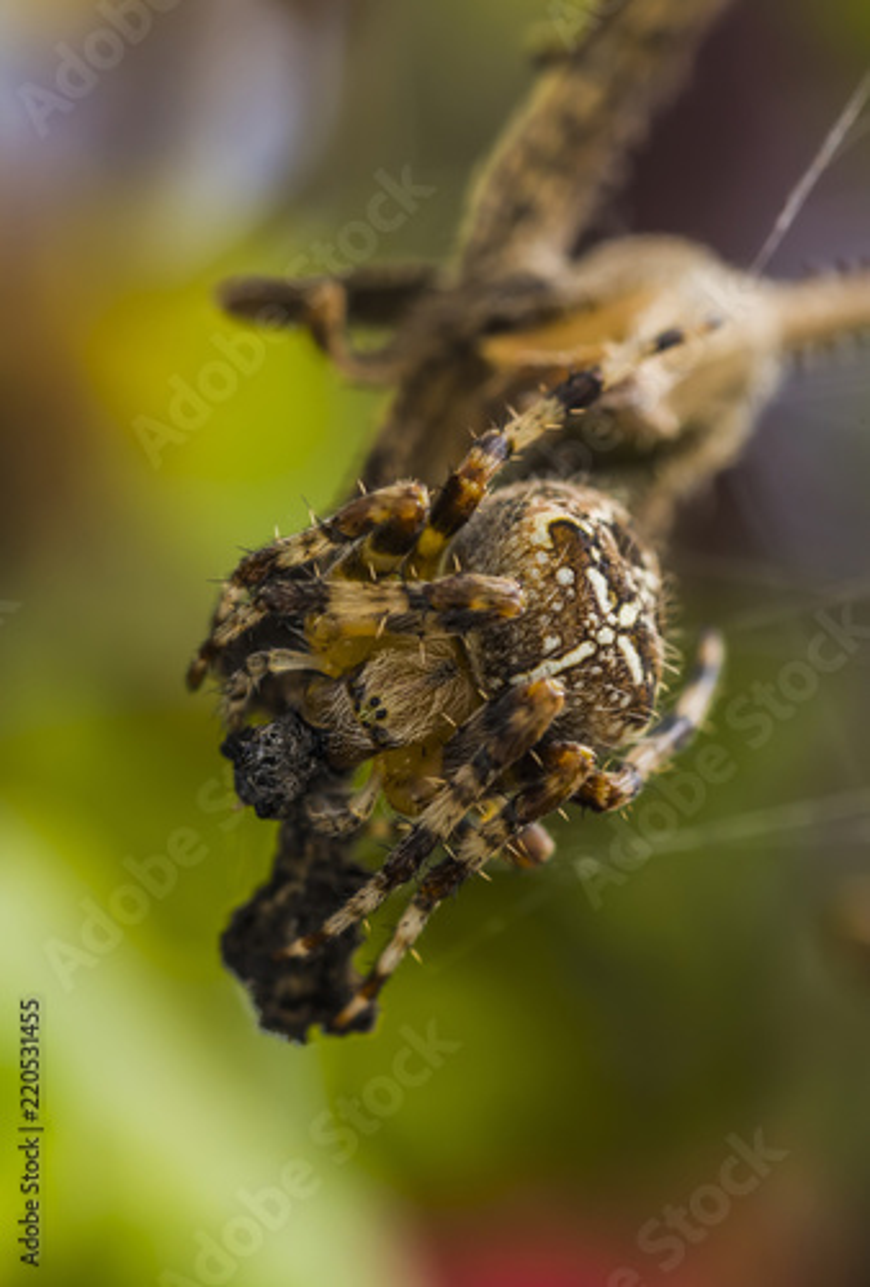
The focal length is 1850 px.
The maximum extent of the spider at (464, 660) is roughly 26 millimetres.
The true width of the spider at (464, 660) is 16 millimetres.
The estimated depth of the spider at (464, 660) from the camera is 67 millimetres.
